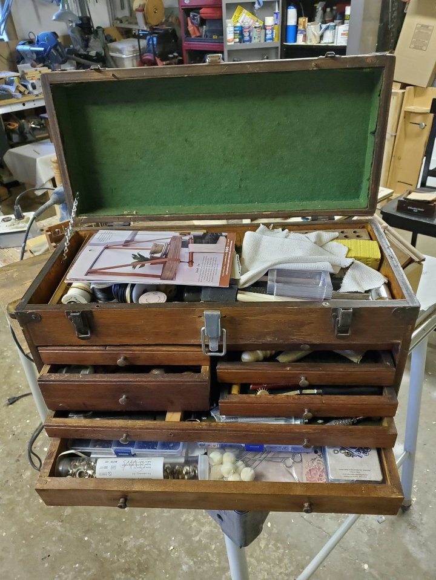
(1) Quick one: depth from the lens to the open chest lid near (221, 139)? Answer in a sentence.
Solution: It's roughly 93.6 cm from the lens.
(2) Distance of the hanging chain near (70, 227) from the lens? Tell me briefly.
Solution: Close to 90.6 cm.
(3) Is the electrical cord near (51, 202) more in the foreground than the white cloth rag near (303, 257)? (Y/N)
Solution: N
